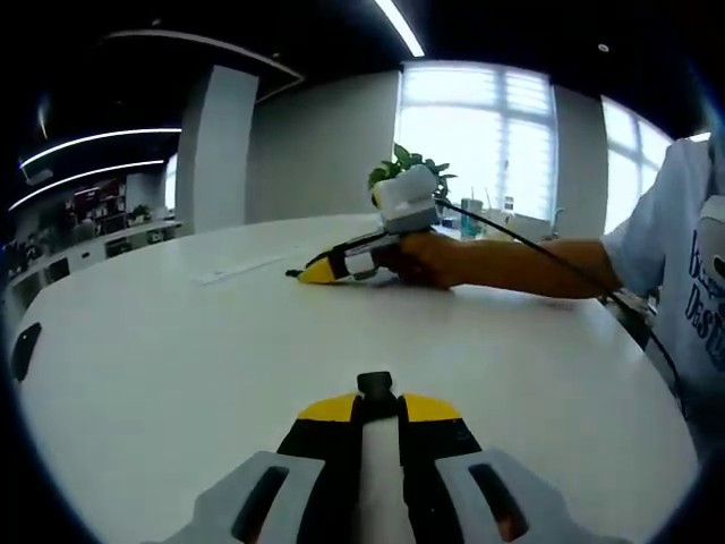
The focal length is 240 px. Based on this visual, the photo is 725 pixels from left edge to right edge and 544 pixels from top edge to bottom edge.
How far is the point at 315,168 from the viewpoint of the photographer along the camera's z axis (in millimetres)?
2788

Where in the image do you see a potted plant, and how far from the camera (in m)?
(401, 153), 0.950 m

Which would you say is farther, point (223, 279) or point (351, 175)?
point (351, 175)

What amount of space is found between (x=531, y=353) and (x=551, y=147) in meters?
2.672

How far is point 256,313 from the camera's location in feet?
0.687

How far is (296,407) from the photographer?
0.114 m

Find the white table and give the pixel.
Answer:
(170,363)

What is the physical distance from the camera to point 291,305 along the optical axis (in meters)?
0.231

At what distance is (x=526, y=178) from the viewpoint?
187.3 centimetres

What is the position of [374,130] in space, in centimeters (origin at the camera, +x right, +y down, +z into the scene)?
(1.4, -178.9, 235.0)

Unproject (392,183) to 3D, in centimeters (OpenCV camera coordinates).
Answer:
(2.1, -11.5, 24.9)

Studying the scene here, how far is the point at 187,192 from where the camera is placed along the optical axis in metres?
2.166

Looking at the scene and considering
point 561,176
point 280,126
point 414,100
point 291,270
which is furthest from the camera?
point 280,126

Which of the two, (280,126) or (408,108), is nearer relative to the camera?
(408,108)

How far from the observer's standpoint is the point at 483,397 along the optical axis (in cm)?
12.7

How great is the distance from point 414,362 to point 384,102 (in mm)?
2990

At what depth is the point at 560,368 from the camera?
145 millimetres

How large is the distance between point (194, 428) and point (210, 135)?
332.8cm

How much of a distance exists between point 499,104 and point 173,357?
2.926 meters
